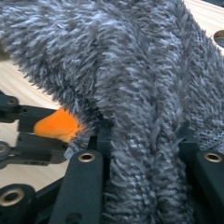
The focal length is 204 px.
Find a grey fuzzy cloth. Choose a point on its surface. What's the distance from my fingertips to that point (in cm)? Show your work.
Where the fingertips would meet: pixel (137, 123), depth ≈ 11.2 cm
Grey fuzzy cloth: pixel (134, 69), depth ≈ 7.8 cm
Ahead = object depth - fingertip depth = 7.8 - 11.2 = -3.4 cm
Right of the fingertips ≈ -0.4 cm
Down from the fingertips ≈ -2.3 cm
Straight-line distance = sqrt(ahead^2 + right^2 + down^2) = sqrt((-3.4)^2 + (-0.4)^2 + (-2.3)^2) = 4.1 cm
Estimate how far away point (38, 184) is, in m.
0.210
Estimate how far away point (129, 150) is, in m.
0.073
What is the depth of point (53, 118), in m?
0.117
